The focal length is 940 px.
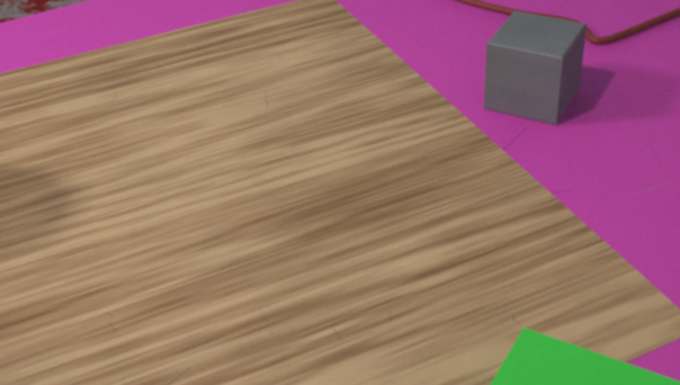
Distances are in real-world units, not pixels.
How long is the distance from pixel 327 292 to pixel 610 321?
0.380 ft

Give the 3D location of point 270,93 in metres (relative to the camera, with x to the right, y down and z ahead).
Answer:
(-0.038, -0.055, 0.525)

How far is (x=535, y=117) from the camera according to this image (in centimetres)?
48.8

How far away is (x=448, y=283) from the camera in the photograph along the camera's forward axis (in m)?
0.394

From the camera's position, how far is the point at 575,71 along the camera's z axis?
0.493 m

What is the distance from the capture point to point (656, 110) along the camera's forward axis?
0.491 metres

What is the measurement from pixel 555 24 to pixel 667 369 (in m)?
0.208

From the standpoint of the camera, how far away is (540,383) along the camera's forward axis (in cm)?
31.4

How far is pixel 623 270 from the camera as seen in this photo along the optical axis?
394 millimetres

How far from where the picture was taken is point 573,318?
37.3cm

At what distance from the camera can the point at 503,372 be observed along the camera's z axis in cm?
31.9

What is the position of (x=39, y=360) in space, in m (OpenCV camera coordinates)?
(-0.117, 0.066, 0.371)

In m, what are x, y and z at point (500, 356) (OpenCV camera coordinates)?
(0.062, 0.063, 0.359)

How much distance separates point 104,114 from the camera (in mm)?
517
